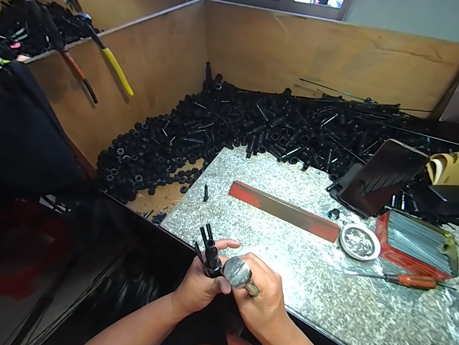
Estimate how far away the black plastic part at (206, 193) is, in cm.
49.6
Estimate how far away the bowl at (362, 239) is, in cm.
41.8
